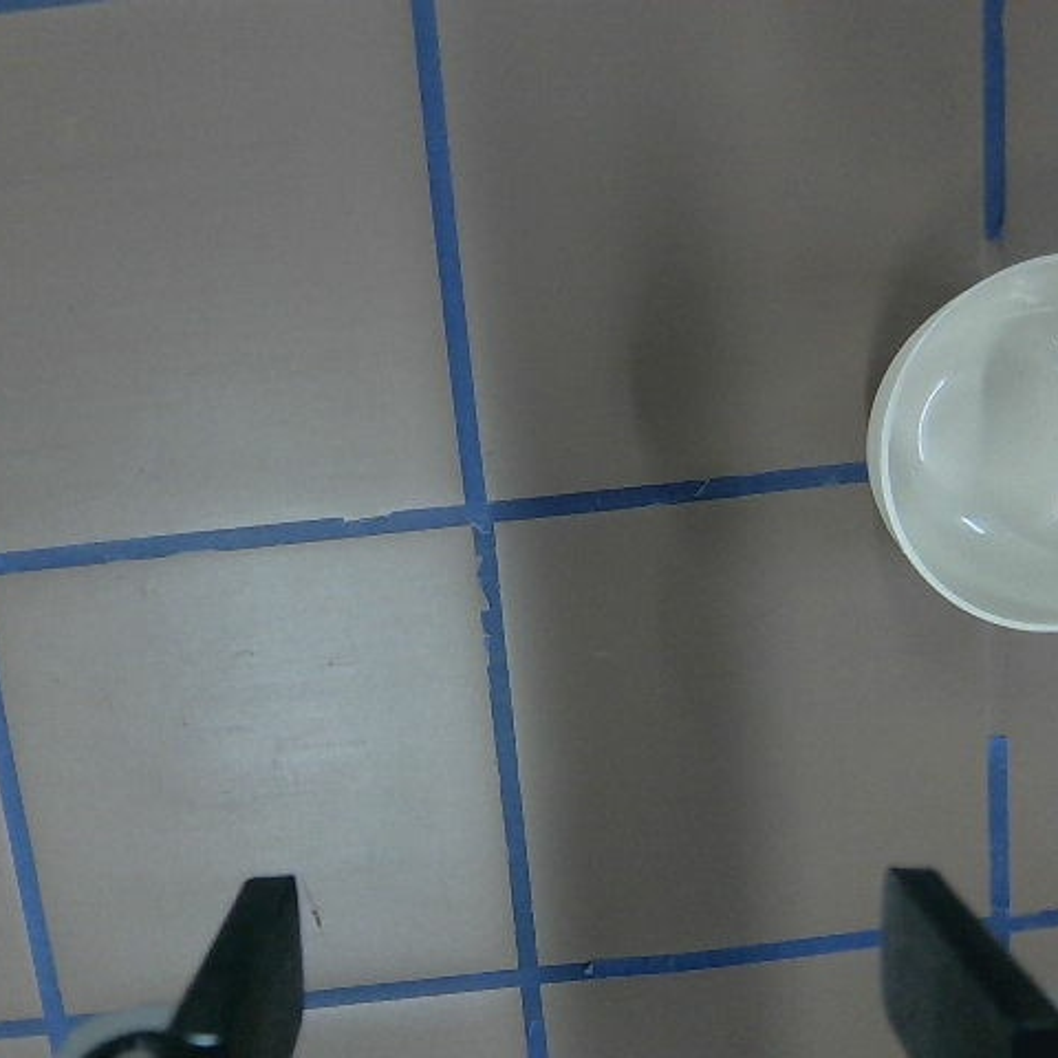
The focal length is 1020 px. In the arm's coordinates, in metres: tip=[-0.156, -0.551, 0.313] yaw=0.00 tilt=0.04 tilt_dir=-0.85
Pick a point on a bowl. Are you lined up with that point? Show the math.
Bowl: at (1037, 430)
Where the gripper would land: (518, 556)
Offset right in the image ≈ 0.236 m
Offset up in the image ≈ 0.054 m
Image right, in the arm's axes = (cos(yaw), sin(yaw)) = (cos(0.00), sin(0.00)) = (1.000, 0.000)
Image up, in the arm's axes = (-sin(yaw), cos(yaw)) = (0.000, 1.000)
Move = offset right × image right + offset up × image up = 0.236 × (1.000, 0.000) + 0.054 × (0.000, 1.000) = (0.236, 0.054) m
New position = tip + move = (-0.156, -0.551) + (0.236, 0.054) = (0.080, -0.497) m
Length of the move = √(0.236² + 0.054²) = 0.242 m
Lined up (within 0.02 m)? 0.242 ≥ 0.02, so no
